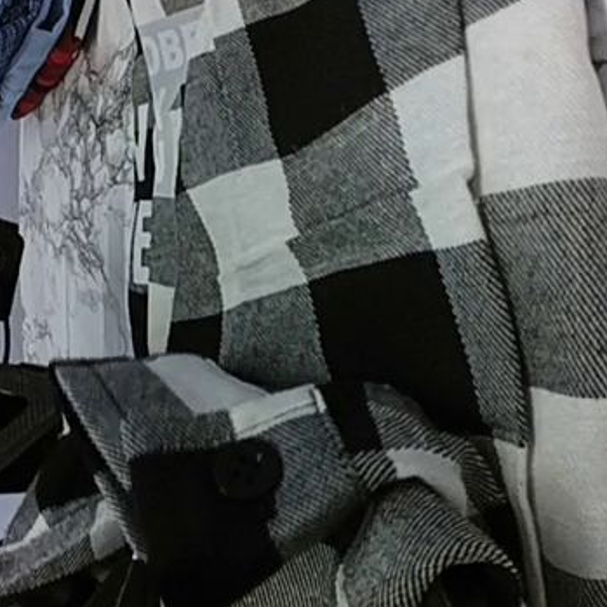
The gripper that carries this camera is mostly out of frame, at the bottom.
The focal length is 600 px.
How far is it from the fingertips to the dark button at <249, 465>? approximately 2.2cm
